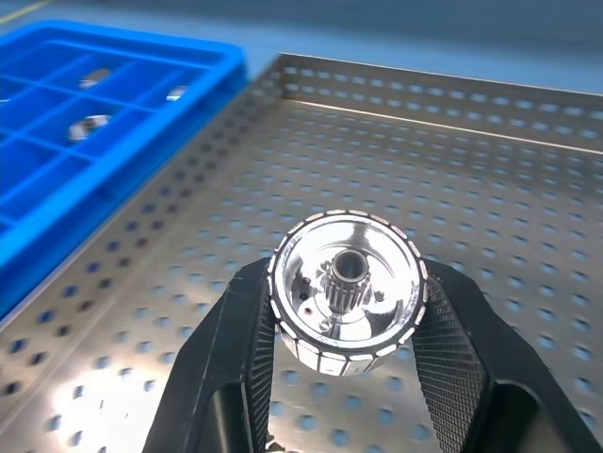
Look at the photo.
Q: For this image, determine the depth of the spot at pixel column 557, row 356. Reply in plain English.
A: The spot at pixel column 557, row 356 has a depth from the camera of 0.189 meters.
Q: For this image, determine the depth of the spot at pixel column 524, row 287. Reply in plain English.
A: The spot at pixel column 524, row 287 has a depth from the camera of 0.213 meters.
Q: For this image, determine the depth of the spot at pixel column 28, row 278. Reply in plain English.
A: The spot at pixel column 28, row 278 has a depth from the camera of 0.210 meters.
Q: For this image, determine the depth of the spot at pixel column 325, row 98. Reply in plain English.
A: The spot at pixel column 325, row 98 has a depth from the camera of 0.346 meters.
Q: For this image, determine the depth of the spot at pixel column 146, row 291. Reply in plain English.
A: The spot at pixel column 146, row 291 has a depth from the camera of 0.228 meters.
